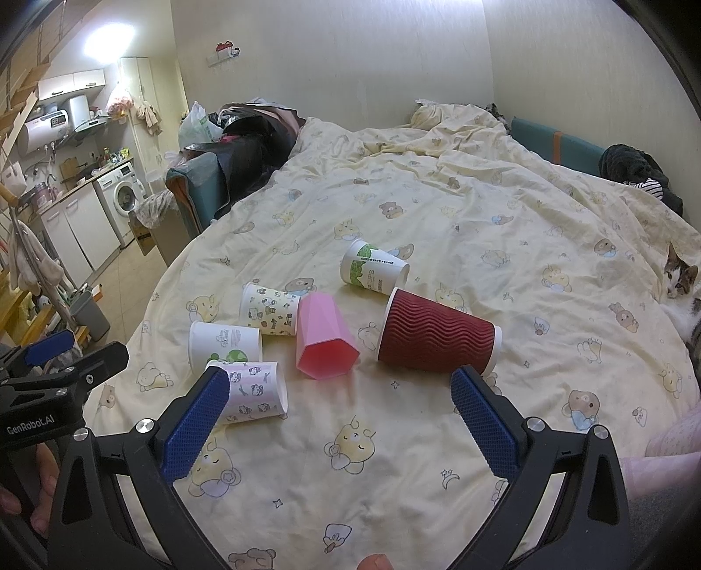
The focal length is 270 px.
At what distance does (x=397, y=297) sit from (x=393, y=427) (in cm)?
13.4

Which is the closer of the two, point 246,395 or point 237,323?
point 246,395

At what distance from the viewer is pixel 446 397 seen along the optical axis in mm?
259

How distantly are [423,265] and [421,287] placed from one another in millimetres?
51

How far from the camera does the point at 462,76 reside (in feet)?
3.824

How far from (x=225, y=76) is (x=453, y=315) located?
1.856m

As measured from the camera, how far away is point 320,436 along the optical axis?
238mm

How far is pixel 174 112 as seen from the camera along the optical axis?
2416 mm

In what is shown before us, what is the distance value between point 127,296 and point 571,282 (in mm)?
2181

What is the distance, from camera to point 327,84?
4.174 ft

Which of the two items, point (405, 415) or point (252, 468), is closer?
point (252, 468)

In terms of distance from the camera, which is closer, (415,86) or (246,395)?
(246,395)

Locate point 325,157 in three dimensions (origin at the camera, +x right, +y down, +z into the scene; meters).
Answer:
(-0.056, -0.520, 0.951)

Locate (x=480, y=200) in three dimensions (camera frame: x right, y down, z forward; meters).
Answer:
(0.343, -0.224, 0.567)

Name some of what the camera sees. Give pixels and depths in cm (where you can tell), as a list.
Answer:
- dark red ribbed cup (434, 340): 25.7 cm
- pink faceted cup (322, 340): 26.8 cm
- pink-print paper cup (256, 390): 22.6 cm
- cat (681, 281)

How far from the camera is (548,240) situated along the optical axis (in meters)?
0.424

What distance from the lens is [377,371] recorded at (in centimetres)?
29.5

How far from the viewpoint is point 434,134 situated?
1071 mm
